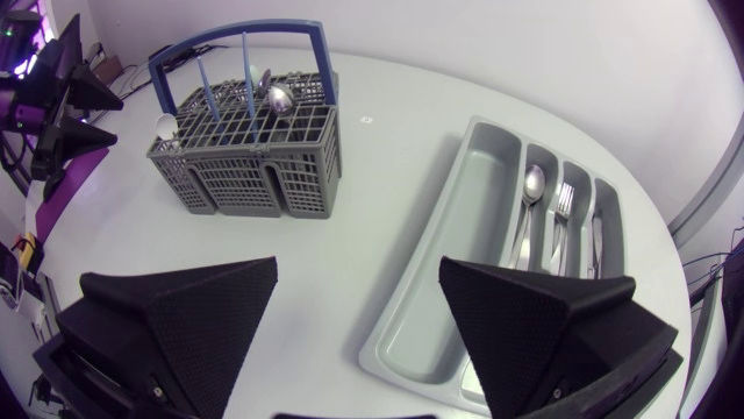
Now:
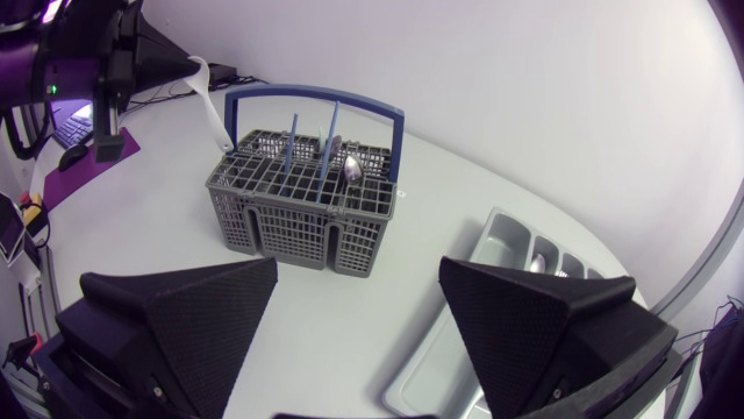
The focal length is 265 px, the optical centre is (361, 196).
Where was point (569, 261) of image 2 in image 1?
[571, 170]
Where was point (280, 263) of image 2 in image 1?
[238, 217]
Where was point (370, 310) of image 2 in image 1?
[336, 252]
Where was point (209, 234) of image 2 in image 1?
[174, 205]
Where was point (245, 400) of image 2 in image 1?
hidden
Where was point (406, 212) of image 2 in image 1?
[372, 138]
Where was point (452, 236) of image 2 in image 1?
[429, 156]
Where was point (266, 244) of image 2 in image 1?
[219, 201]
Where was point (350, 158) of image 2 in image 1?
[277, 90]
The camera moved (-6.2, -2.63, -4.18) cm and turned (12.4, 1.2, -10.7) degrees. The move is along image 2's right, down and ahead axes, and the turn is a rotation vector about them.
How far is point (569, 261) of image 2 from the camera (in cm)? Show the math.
In image 1: (571, 170)
Lens distortion: too large to triangulate
Estimated depth ≈ 34.8 cm
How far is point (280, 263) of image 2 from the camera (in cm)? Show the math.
In image 1: (238, 217)
Lens distortion: too large to triangulate
Estimated depth ≈ 34.2 cm
